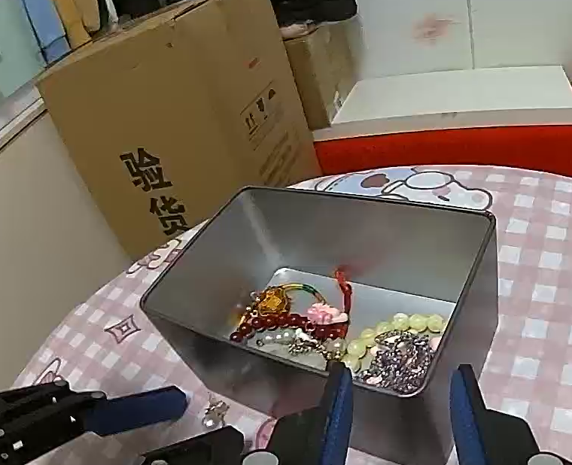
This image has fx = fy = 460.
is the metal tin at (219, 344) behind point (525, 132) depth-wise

no

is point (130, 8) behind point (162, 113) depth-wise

yes

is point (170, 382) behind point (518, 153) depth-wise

no

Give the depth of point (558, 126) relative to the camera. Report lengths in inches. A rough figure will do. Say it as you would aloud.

thirty-seven inches

